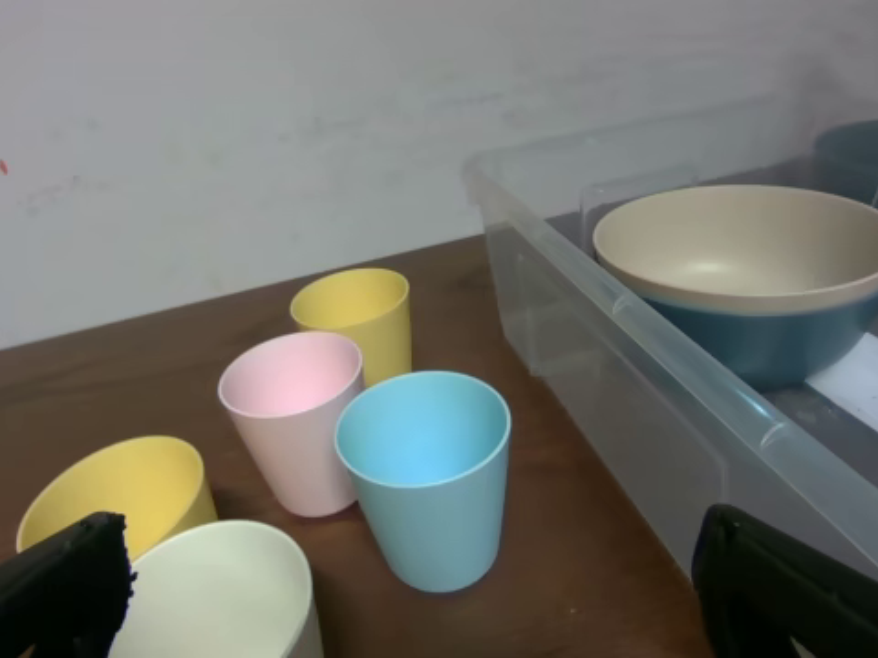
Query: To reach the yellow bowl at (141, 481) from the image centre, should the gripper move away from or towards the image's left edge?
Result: towards
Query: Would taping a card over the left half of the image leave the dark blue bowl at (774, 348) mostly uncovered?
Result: yes
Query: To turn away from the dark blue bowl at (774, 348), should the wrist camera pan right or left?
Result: left
